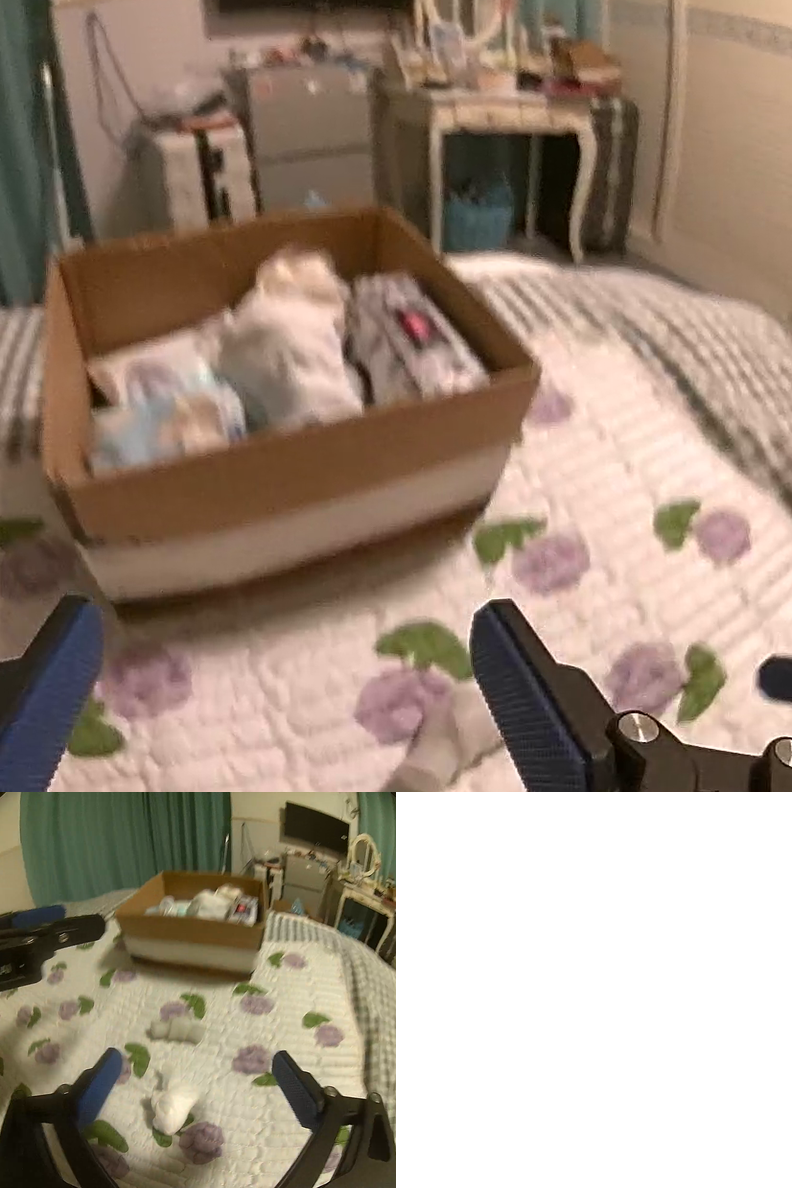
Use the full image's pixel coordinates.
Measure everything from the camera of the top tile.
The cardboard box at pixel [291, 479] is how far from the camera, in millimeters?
230 millimeters.
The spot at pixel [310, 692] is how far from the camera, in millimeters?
236 millimeters.
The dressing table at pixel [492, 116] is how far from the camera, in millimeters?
1869 millimeters.
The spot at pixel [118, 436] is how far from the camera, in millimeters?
246 millimeters.
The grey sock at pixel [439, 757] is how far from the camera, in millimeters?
202 millimeters.
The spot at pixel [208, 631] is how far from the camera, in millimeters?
253 millimeters.
